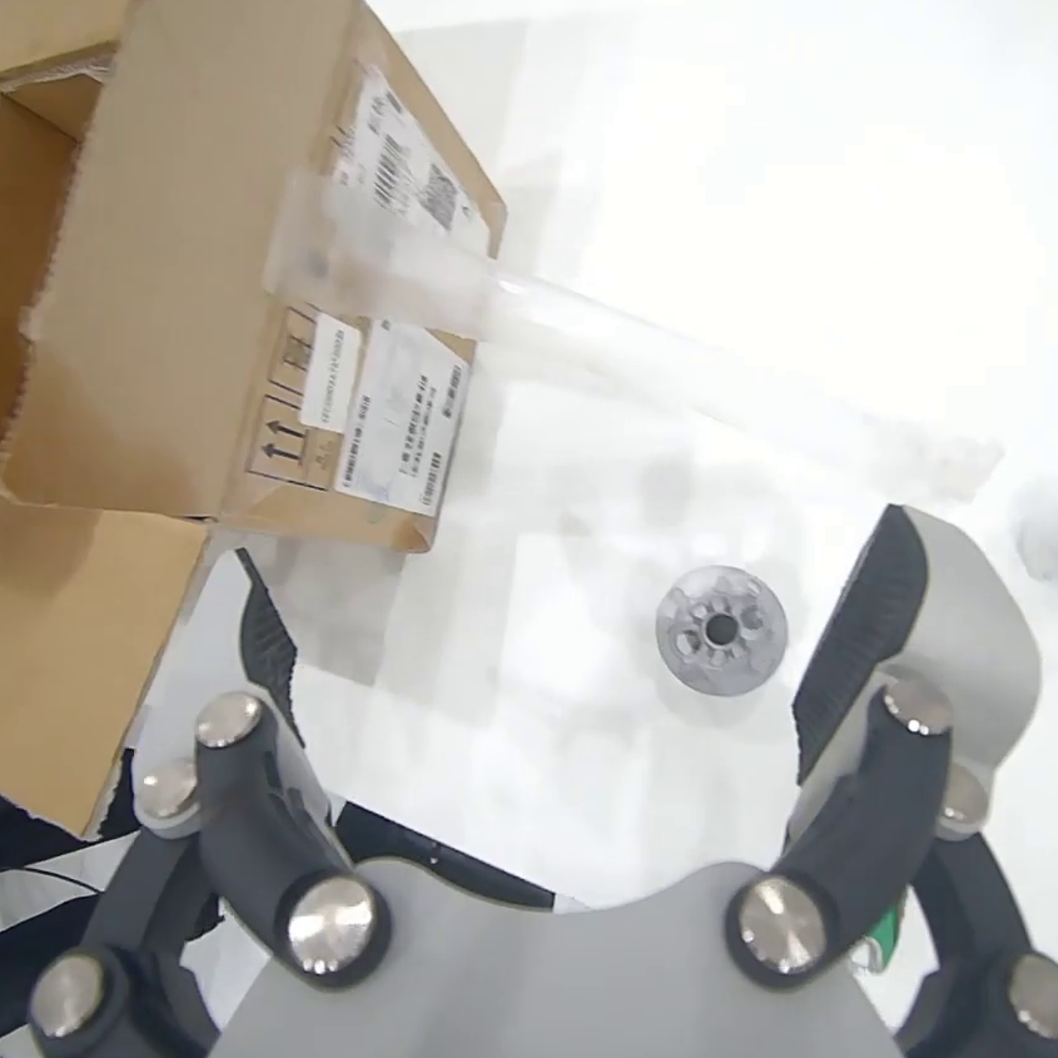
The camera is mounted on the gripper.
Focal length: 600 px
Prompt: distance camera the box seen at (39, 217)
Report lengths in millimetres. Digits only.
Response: 387

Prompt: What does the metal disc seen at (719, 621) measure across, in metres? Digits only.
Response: 0.059

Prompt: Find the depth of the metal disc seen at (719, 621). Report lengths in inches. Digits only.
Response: 10.8

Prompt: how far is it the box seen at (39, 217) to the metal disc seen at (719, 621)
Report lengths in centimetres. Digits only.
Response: 51.5

